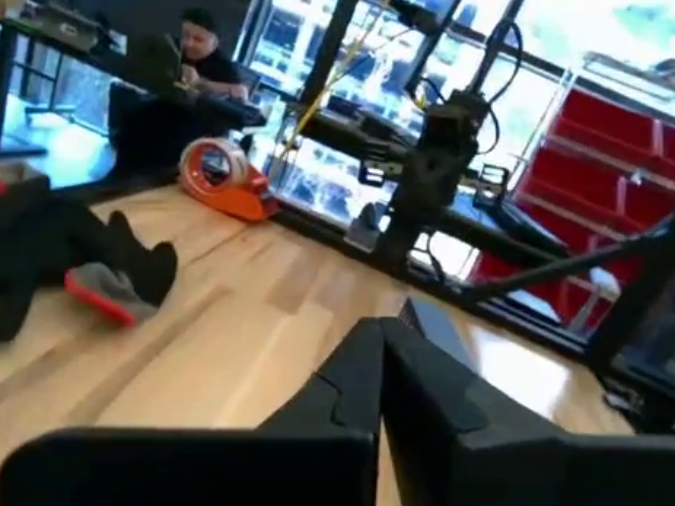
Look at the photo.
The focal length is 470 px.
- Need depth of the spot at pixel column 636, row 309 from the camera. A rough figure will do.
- Around 71 cm.
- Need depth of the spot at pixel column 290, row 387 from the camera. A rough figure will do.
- Around 38 cm.
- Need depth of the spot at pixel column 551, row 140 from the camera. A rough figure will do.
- Around 313 cm.
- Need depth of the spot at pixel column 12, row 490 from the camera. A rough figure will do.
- Around 3 cm.
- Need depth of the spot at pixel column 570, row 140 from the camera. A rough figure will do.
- Around 312 cm.
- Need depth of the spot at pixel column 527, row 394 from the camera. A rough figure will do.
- Around 55 cm.
